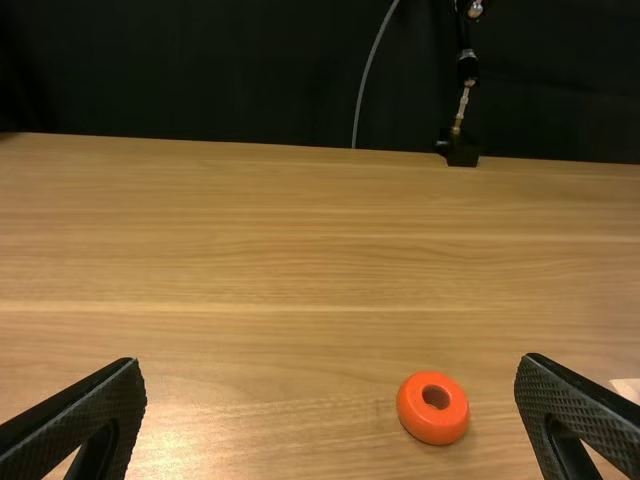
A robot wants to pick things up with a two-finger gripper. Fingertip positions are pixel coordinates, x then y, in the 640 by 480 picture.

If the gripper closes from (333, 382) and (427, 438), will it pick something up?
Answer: No

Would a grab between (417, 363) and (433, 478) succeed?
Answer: Yes

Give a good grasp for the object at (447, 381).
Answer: [[381, 388], [481, 443]]

